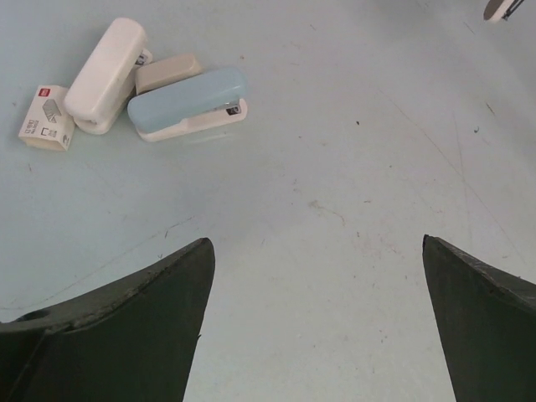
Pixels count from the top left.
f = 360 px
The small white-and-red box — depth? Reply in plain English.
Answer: The depth is 303 mm.
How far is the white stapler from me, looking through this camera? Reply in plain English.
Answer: I'd estimate 307 mm.
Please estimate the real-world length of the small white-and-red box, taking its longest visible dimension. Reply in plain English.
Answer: Maybe 57 mm.
